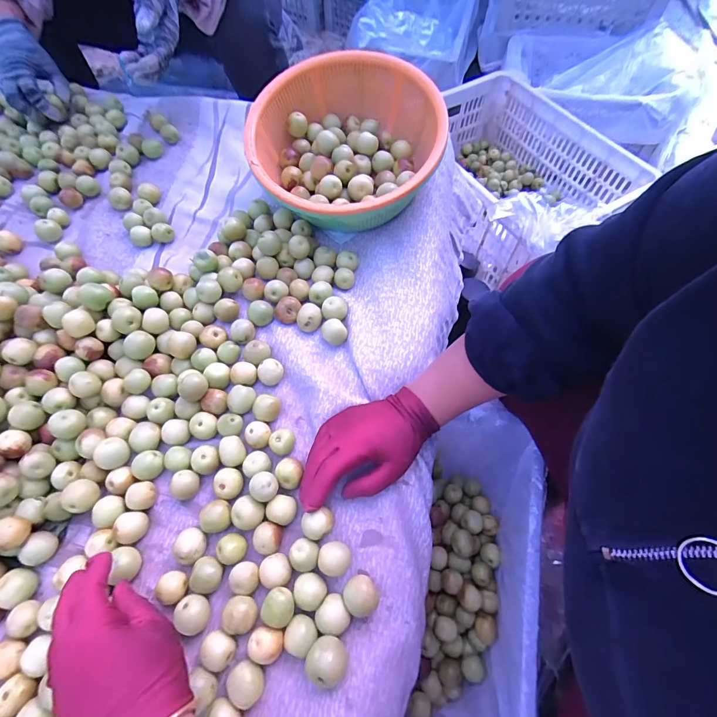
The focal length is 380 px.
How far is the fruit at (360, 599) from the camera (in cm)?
34.2
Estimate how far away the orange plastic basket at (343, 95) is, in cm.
54.3
